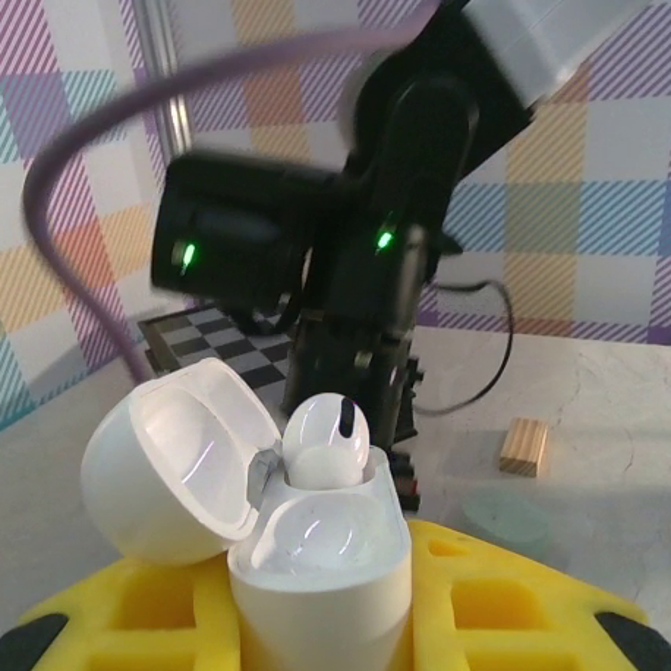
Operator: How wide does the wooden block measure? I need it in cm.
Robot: Around 3.0 cm.
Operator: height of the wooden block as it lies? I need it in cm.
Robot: Around 1.6 cm.
